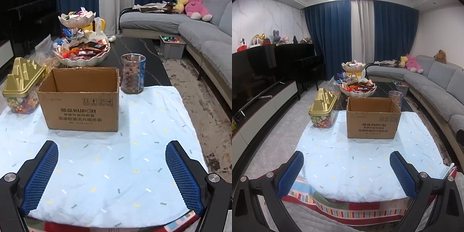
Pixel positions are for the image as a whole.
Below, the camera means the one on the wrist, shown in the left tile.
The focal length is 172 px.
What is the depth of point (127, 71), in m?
0.661
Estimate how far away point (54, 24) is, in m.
2.478
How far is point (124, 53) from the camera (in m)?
1.064
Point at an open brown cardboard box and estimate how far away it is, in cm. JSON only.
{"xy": [81, 95], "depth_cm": 45.5}
